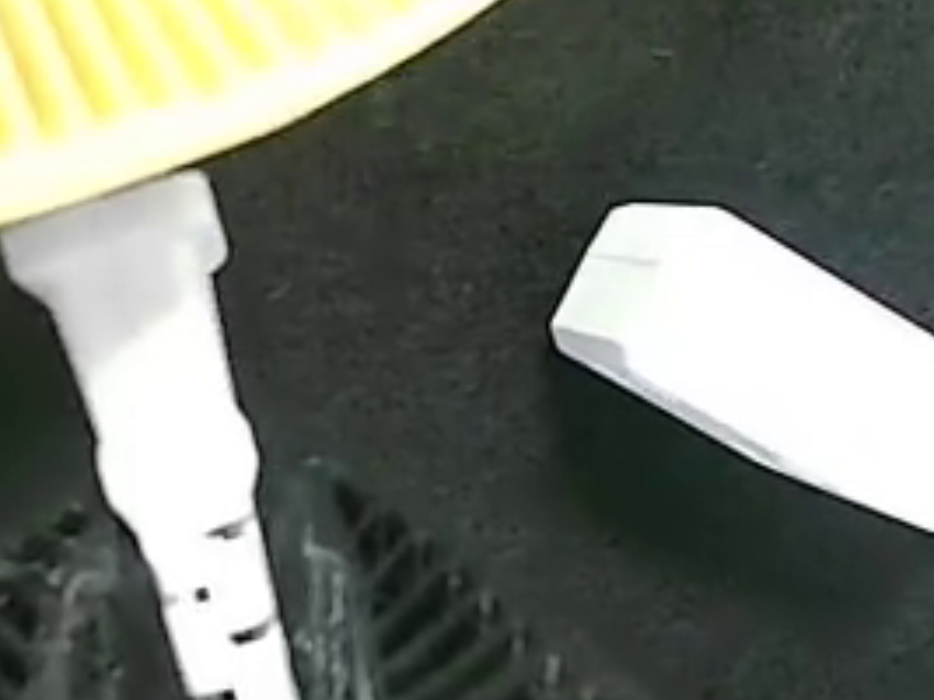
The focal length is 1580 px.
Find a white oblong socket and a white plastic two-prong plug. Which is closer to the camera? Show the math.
White oblong socket: at (781, 372), depth ≈ 17.6 cm
White plastic two-prong plug: at (162, 372), depth ≈ 11.3 cm
Comparison: 11.3 < 17.6
Closer: white plastic two-prong plug
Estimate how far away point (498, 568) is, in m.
0.21
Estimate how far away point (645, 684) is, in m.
0.21
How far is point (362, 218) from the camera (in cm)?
20.3
